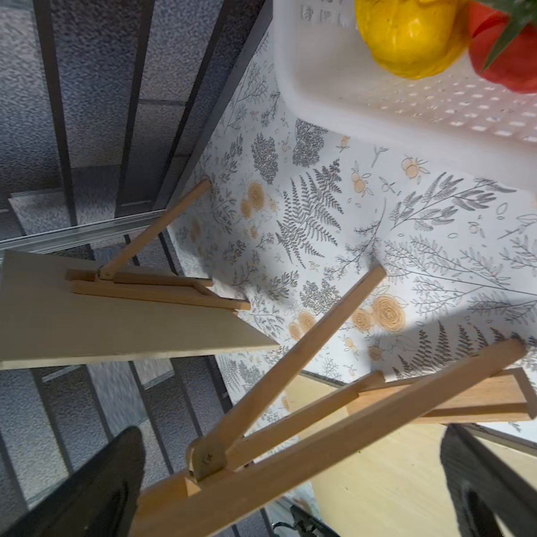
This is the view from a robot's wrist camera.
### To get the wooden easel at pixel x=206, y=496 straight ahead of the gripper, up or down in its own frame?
down

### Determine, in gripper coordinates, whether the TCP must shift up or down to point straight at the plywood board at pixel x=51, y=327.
down

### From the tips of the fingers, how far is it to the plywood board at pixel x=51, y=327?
12.3 inches

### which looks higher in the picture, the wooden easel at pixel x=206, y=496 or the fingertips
the fingertips

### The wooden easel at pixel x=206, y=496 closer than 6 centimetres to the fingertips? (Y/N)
N

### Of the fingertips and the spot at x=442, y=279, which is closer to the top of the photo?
the spot at x=442, y=279

